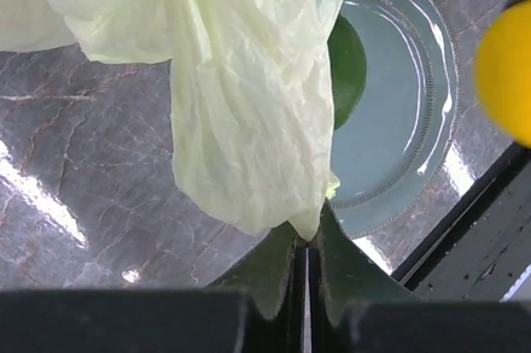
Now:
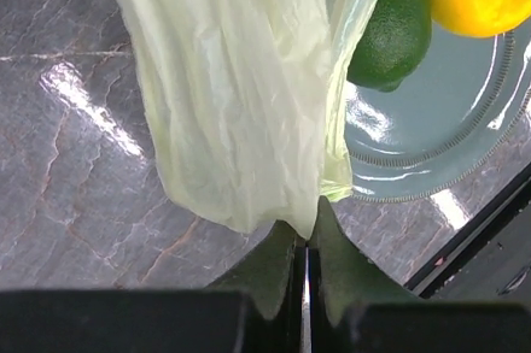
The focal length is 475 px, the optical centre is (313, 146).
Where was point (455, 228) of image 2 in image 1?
[390, 270]
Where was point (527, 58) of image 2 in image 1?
[445, 113]
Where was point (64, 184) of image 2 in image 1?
[20, 222]
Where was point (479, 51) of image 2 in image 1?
[404, 107]
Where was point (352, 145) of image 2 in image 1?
hidden
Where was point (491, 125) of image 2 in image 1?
[419, 171]
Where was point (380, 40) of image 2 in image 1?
hidden
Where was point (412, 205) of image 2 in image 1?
hidden
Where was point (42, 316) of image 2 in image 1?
on the gripper
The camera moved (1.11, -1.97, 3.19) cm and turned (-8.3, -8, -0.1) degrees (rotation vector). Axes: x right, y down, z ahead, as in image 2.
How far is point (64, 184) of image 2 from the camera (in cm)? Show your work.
Match in image 1: (20, 222)
Lens distortion: small
Without the rotation = (20, 222) rotated by (8.3, 8, 0.1) degrees = (108, 149)
Parallax in x = 108 - 64 = 44 px
Pixels from centre = 108 - 313 = -205 px
Depth = (focal length * move right - pixels from centre * move ahead) / parallax = (475 * 1.11 - (-205) * 3.19) / 44 = (527.25 - (-653.95)) / 44 = 1181.2 / 44 = 26.8 cm
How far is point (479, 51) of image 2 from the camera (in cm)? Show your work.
Match in image 1: (404, 107)
Lens distortion: small
Without the rotation = (404, 107) rotated by (8.3, 8, 0.1) degrees = (478, 34)
Parallax in y = 34 - 51 = -17 px
Pixels from centre = 34 - 146 = -112 px
Depth = (focal length * move down - pixels from centre * move ahead) / parallax = (475 * (-1.97) - (-112) * 3.19) / (-17) = (-935.75 - (-357.28)) / (-17) = -578.47 / (-17) = 34.0 cm
